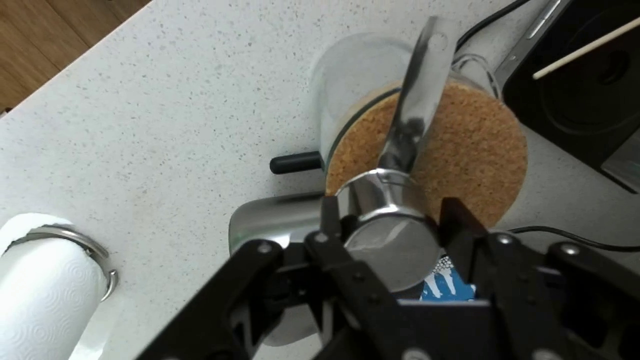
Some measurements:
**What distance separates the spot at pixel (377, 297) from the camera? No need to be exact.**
About 3 in.

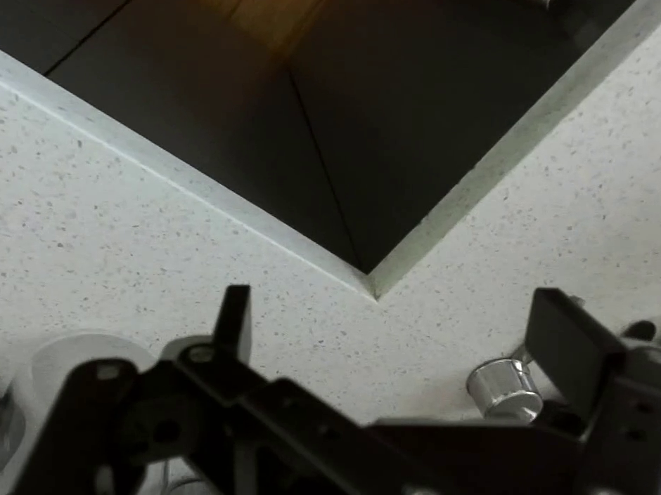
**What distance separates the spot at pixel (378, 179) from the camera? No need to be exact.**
About 20 in.

